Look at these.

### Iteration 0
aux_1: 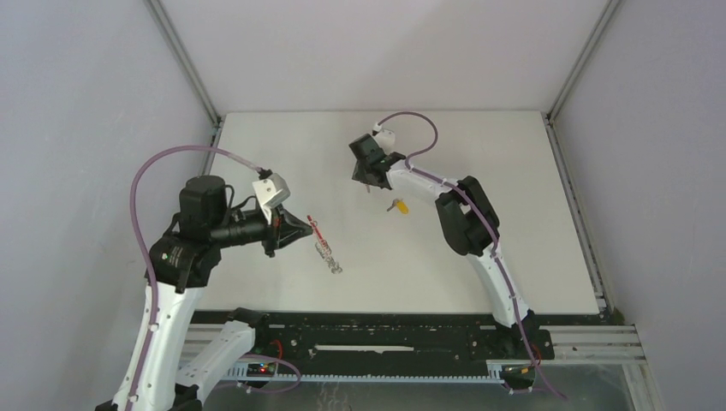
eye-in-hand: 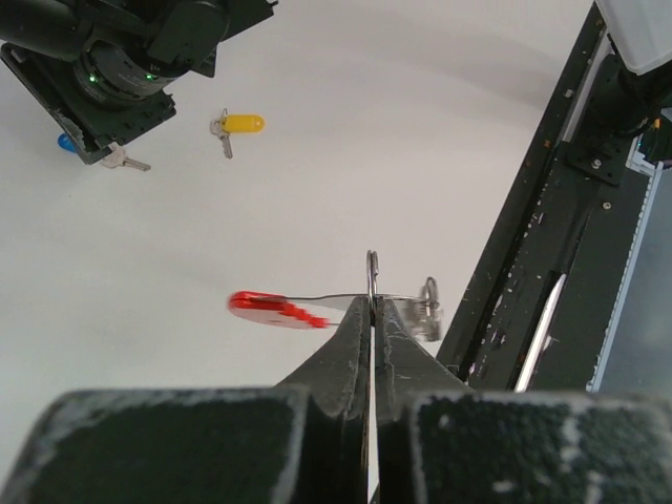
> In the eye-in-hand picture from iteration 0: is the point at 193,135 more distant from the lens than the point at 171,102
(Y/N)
Y

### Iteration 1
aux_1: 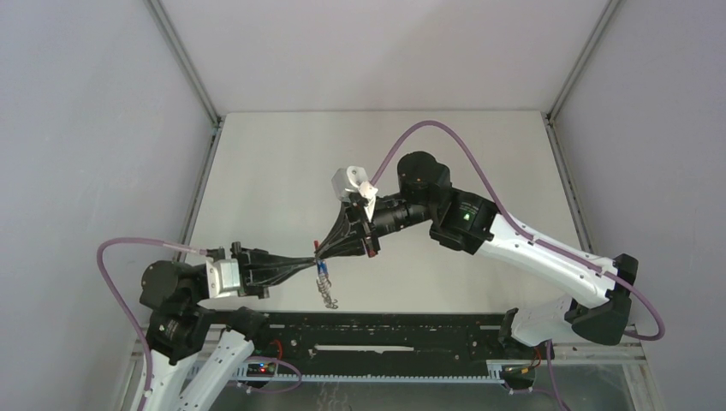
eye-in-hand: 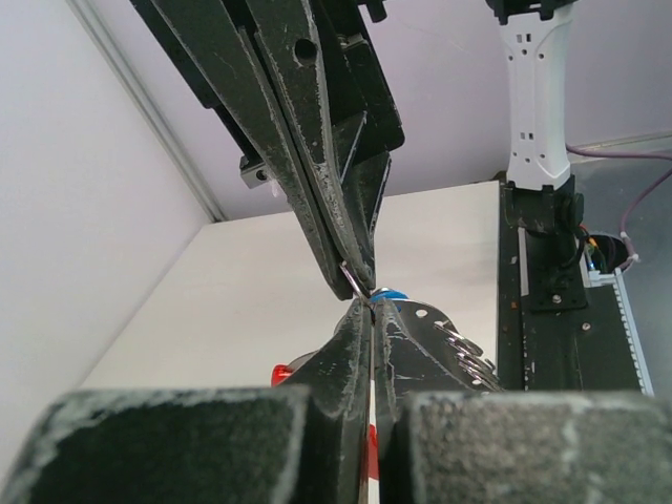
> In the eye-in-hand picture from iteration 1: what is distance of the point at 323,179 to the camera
149 mm

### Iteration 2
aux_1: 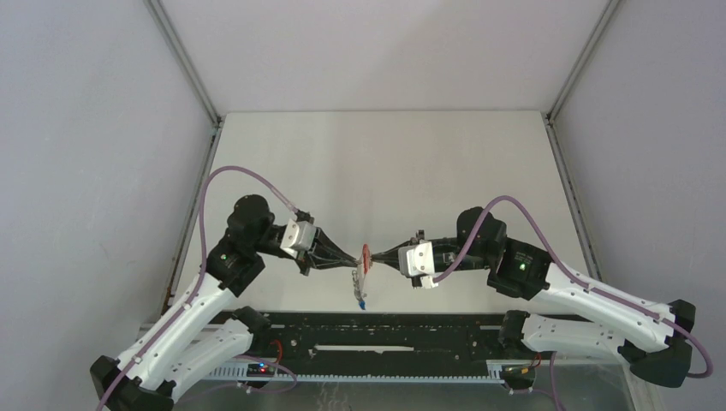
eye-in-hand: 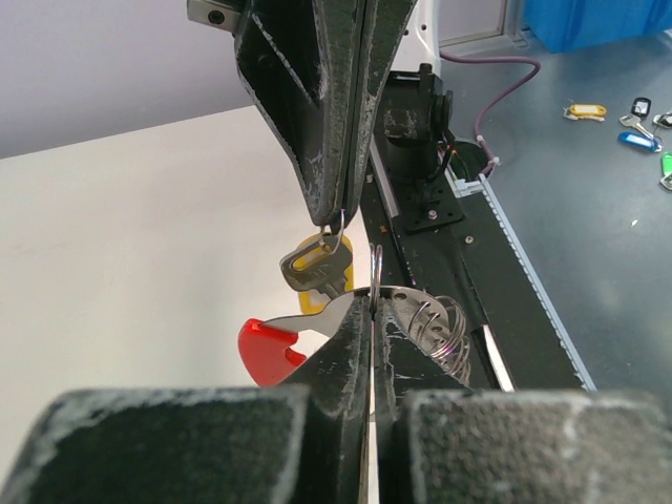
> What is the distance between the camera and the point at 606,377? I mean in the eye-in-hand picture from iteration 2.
379 mm
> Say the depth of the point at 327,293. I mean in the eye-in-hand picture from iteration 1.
764 mm
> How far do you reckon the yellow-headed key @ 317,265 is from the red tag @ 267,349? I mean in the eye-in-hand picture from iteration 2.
43 mm
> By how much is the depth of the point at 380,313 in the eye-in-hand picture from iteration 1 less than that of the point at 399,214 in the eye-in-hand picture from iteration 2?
412 mm
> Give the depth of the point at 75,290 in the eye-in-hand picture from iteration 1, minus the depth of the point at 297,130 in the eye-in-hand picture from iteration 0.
309 mm
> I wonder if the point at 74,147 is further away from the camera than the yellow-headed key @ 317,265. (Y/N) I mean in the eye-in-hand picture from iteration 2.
Y
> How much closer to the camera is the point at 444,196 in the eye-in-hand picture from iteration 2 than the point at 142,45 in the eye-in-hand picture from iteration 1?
391 mm
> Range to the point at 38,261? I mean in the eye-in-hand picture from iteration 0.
466 mm
